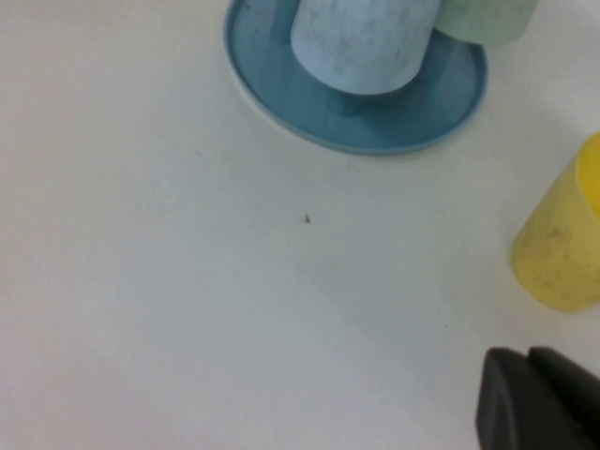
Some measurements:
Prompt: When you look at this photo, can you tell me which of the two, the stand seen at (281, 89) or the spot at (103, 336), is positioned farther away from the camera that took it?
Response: the stand seen at (281, 89)

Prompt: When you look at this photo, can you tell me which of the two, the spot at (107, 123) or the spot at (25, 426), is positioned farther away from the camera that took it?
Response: the spot at (107, 123)

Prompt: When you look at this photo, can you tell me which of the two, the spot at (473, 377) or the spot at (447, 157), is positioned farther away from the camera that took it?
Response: the spot at (447, 157)

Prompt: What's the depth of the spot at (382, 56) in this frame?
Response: 12.7 inches

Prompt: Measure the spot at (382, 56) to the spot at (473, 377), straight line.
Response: 7.2 inches

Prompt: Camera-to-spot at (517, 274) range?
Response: 13.4 inches

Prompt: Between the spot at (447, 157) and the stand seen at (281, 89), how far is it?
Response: 4.7 inches

